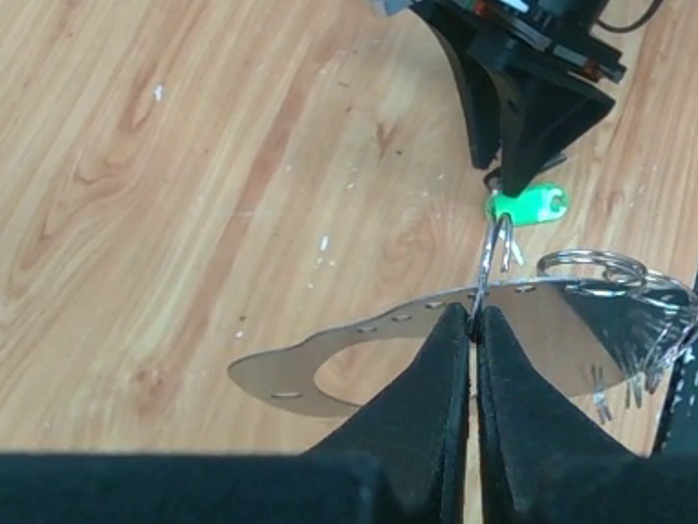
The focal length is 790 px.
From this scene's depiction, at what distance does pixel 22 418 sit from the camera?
1.565 ft

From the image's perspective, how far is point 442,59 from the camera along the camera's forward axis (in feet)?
1.633

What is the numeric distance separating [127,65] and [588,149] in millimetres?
303

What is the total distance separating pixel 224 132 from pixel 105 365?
15.4 cm

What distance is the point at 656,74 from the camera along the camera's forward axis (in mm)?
469

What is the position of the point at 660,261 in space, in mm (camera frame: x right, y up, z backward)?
(180, 0, -436)

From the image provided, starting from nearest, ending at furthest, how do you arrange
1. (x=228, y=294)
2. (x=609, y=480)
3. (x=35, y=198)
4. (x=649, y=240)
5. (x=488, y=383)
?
1. (x=609, y=480)
2. (x=488, y=383)
3. (x=649, y=240)
4. (x=228, y=294)
5. (x=35, y=198)

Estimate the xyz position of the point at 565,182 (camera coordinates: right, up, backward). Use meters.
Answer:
(0.130, 0.048, -0.460)

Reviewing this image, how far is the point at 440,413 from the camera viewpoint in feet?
0.300

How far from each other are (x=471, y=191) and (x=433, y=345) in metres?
0.360

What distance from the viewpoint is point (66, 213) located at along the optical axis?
511 mm

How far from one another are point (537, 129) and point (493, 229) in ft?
0.253

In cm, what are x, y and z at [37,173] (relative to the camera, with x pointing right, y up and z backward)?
(-19.0, 5.6, -52.2)

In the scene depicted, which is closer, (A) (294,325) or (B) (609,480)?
(B) (609,480)

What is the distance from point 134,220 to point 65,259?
4.5cm

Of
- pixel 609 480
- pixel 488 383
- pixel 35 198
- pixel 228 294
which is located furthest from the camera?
pixel 35 198

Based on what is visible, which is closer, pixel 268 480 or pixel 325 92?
pixel 268 480

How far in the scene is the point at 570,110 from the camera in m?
0.399

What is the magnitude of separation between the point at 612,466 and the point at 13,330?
1.649 ft

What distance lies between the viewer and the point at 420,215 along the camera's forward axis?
470 millimetres

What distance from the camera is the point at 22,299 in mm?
499

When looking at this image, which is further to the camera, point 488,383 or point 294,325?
point 294,325

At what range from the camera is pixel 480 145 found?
44.0 cm
